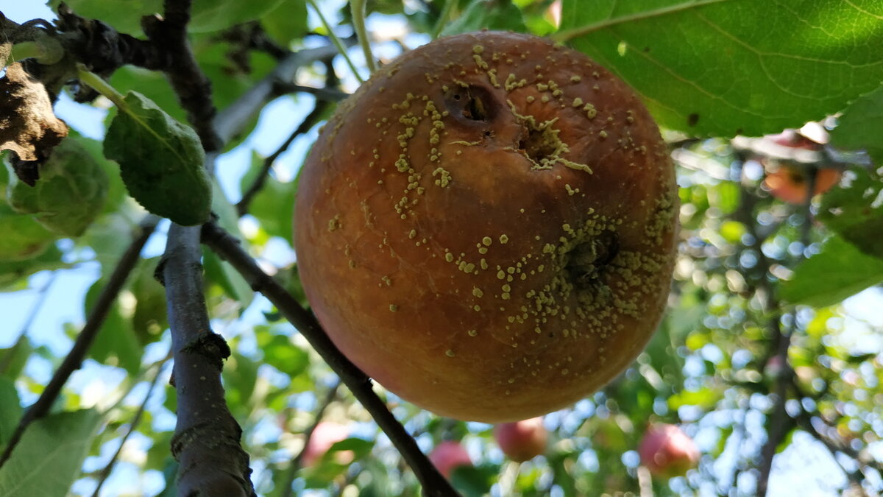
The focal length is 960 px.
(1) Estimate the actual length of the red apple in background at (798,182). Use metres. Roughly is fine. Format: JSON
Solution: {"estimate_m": 0.06}
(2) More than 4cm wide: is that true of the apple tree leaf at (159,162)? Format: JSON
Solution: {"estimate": false}
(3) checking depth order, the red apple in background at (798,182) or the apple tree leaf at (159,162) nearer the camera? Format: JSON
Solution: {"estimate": "apple tree leaf"}
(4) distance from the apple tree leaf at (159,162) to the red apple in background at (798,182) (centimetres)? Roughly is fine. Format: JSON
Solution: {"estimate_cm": 64}
